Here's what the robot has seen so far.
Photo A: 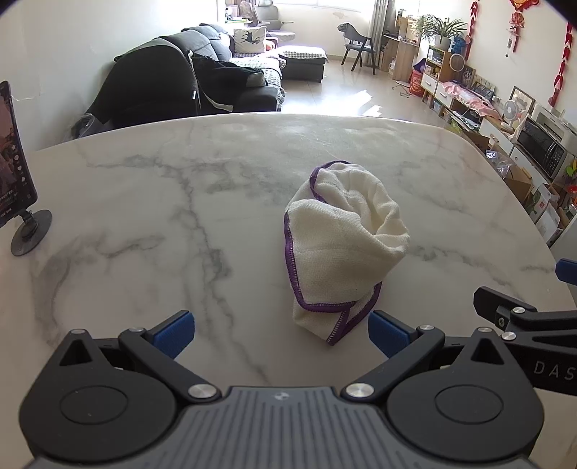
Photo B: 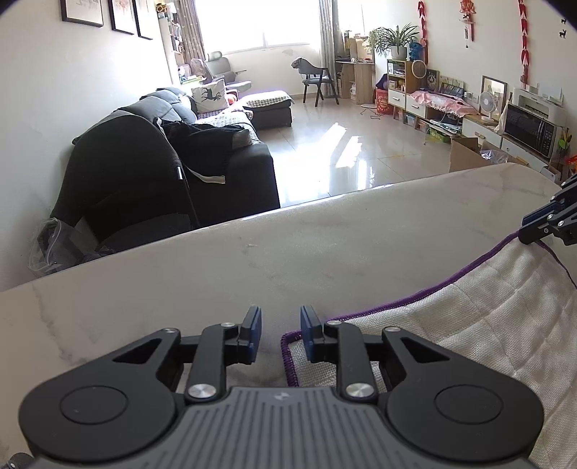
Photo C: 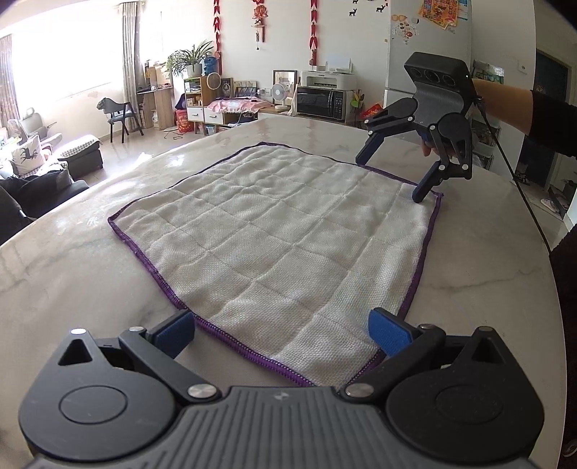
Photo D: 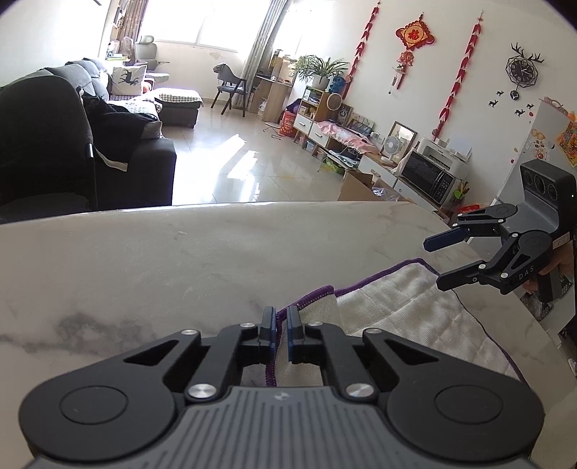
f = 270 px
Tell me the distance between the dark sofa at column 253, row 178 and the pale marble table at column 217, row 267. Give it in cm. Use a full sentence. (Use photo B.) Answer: The real-world distance between the dark sofa at column 253, row 178 and the pale marble table at column 217, row 267 is approximately 77.3 centimeters.
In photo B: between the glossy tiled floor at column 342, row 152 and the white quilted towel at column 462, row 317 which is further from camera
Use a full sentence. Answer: Measured from the camera, the farther of the glossy tiled floor at column 342, row 152 and the white quilted towel at column 462, row 317 is the glossy tiled floor.
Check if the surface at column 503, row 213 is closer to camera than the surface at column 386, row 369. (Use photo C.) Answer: No
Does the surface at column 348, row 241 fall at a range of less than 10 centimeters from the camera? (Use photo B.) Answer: No
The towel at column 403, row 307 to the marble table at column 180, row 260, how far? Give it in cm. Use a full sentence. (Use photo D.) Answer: The real-world distance between the towel at column 403, row 307 and the marble table at column 180, row 260 is approximately 21.3 centimeters.
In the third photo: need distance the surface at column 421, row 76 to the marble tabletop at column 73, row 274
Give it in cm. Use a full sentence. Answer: The direct distance between the surface at column 421, row 76 and the marble tabletop at column 73, row 274 works out to 40.5 centimeters.
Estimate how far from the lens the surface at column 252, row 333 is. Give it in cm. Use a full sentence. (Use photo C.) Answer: The surface at column 252, row 333 lies at roughly 14.6 centimeters from the camera.
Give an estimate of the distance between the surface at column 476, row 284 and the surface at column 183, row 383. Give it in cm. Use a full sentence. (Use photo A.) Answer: The direct distance between the surface at column 476, row 284 and the surface at column 183, row 383 works out to 26.8 centimeters.
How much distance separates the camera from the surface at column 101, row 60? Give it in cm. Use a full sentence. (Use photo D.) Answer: The camera is separated from the surface at column 101, row 60 by 214.9 centimeters.
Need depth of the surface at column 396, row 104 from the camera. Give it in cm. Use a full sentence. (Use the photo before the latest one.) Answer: Seen from the camera, the surface at column 396, row 104 lies at a depth of 29.6 centimeters.
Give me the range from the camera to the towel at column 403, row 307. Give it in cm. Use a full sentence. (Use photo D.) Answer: The distance between the lens and the towel at column 403, row 307 is 24.3 centimeters.
